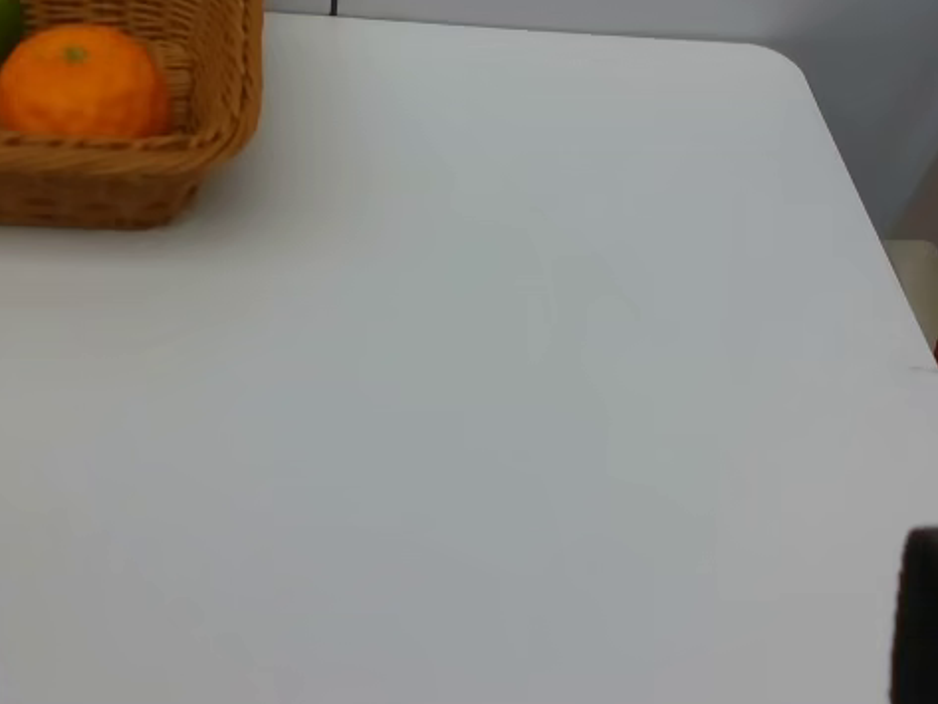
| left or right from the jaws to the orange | left |
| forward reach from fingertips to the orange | 16.1 in |
